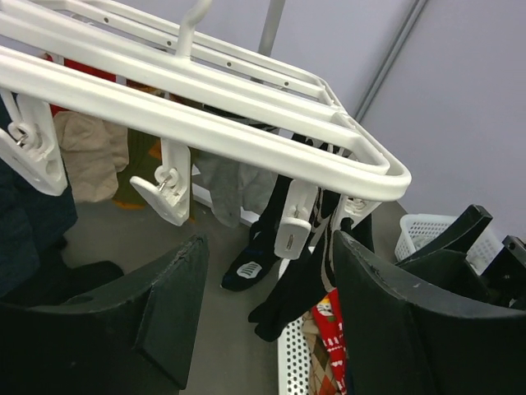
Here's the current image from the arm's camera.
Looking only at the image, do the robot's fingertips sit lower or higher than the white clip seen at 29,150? lower
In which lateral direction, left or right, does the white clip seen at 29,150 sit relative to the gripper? left
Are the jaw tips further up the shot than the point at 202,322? yes
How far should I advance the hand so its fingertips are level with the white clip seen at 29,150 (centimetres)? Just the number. 4.5
